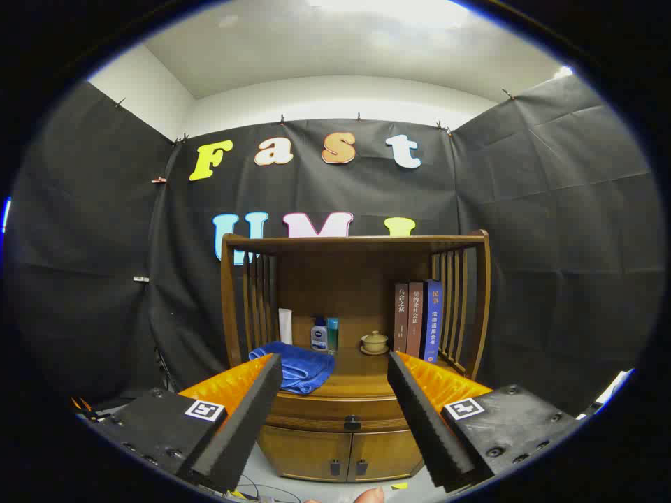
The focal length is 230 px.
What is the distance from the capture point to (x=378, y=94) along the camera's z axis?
1400 millimetres

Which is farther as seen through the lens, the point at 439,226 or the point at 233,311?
the point at 439,226

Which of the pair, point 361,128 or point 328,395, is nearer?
point 328,395

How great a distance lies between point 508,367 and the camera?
2.281ft

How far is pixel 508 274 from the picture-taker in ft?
2.752

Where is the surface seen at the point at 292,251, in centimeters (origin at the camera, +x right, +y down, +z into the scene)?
(-12.3, 0.1, 65.0)

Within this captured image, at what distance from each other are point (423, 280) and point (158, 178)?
169.0cm

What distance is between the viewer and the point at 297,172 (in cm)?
123.2

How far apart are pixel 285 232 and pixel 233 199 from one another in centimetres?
40.2

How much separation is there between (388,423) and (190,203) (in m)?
1.521

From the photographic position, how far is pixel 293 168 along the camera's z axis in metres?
1.239

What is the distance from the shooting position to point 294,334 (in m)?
0.761

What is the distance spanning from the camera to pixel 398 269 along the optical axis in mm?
761

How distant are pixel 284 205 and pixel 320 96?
1.148 m

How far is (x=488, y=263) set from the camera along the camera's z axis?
1.330 feet

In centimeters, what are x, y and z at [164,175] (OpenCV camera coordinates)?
(-121.0, -64.1, 119.7)

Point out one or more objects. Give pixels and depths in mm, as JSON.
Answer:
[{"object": "white tube", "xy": [284, 325], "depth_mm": 688}, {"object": "saucer", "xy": [374, 351], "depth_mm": 642}, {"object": "tabletop", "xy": [352, 382], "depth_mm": 470}, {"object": "small bottle", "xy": [319, 336], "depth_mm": 703}, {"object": "folded blue towel", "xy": [298, 367], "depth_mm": 454}, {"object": "drawer", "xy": [342, 420], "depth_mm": 373}]

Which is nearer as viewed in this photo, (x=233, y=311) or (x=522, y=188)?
(x=233, y=311)
